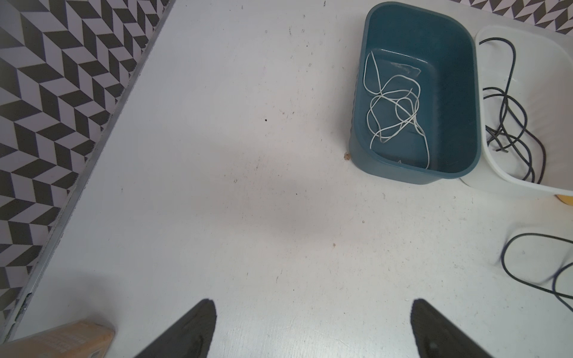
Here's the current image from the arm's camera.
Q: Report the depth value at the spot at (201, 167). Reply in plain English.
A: The spot at (201, 167) has a depth from the camera of 0.274 meters.
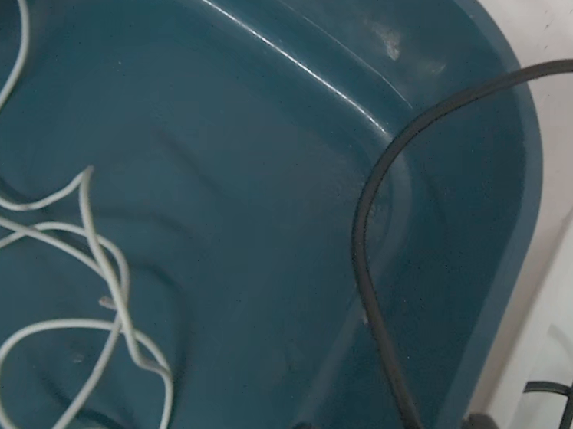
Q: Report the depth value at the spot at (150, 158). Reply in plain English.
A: The spot at (150, 158) has a depth from the camera of 0.185 meters.
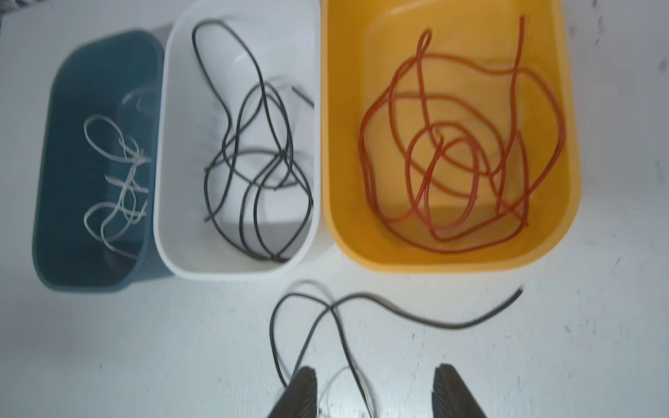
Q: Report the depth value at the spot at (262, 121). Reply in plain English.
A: The spot at (262, 121) has a depth from the camera of 0.337 meters.
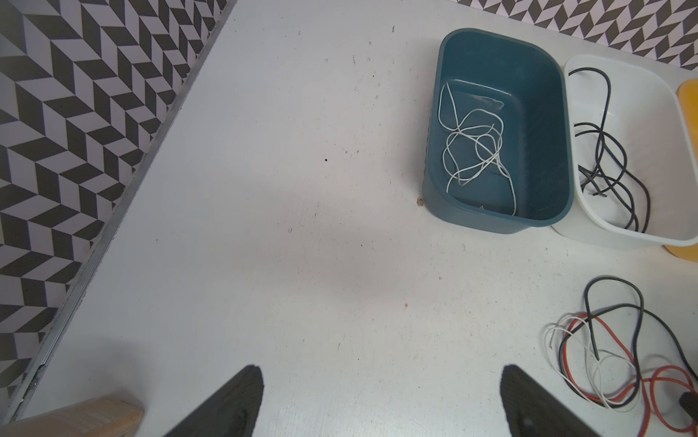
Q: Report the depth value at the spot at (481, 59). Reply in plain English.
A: The spot at (481, 59) has a depth from the camera of 0.350 meters.
